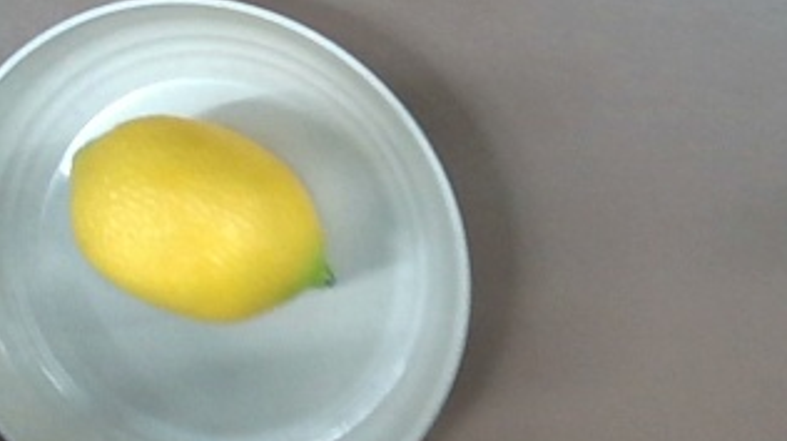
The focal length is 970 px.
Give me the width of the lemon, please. ~7 centimetres
